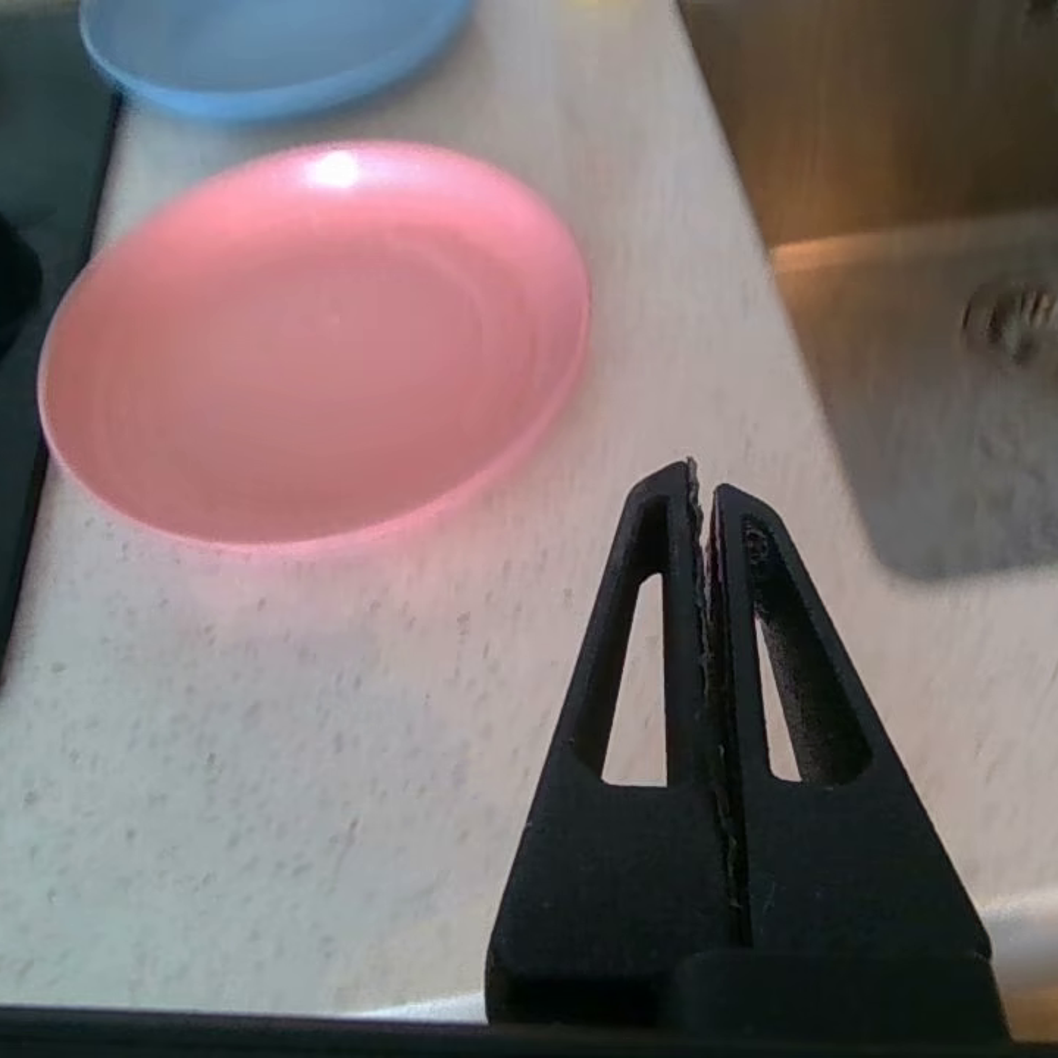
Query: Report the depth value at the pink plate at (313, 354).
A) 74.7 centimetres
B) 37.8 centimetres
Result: B
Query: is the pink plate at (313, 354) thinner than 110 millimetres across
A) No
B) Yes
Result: A
